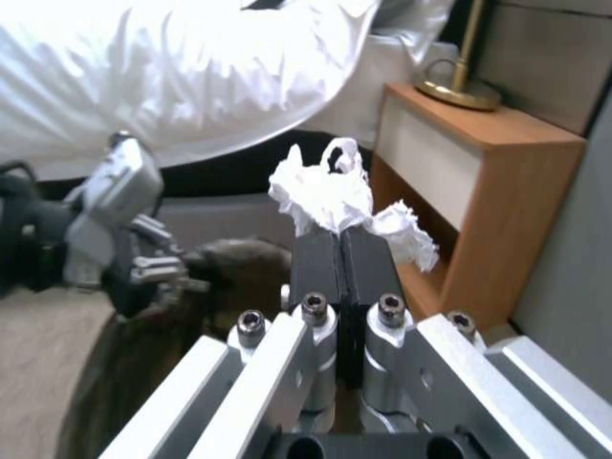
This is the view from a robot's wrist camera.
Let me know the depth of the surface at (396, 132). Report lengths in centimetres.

83.4

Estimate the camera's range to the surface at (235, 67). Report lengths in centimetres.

70.4

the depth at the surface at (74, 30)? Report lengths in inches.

25.0

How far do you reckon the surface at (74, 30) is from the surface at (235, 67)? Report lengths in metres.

0.324

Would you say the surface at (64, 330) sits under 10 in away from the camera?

No.

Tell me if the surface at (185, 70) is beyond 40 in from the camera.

No.

